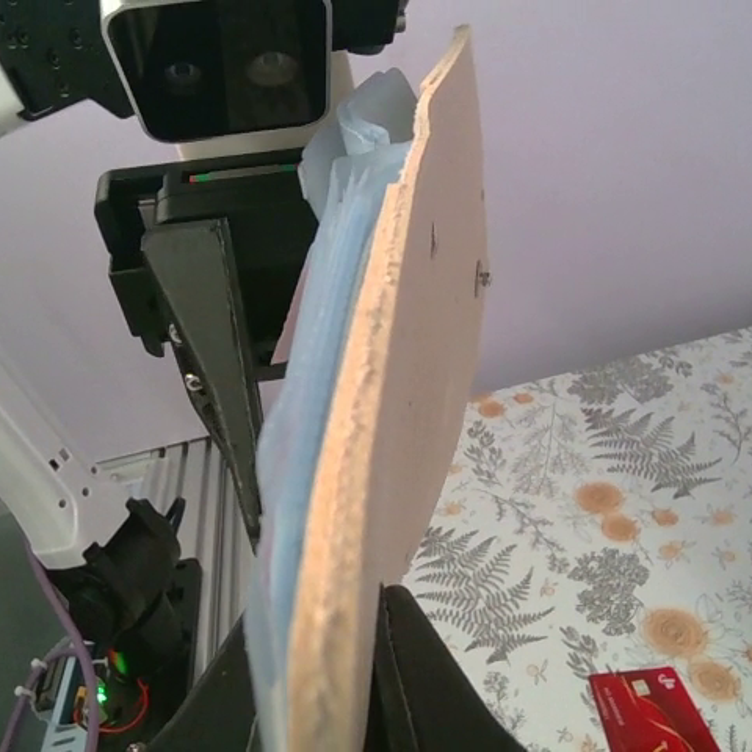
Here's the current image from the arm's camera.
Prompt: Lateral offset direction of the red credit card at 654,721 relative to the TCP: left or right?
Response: Right

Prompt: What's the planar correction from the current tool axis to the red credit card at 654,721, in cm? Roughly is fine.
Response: Right: 20 centimetres, then down: 31 centimetres

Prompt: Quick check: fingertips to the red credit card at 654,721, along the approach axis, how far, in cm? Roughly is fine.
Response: ~23 centimetres

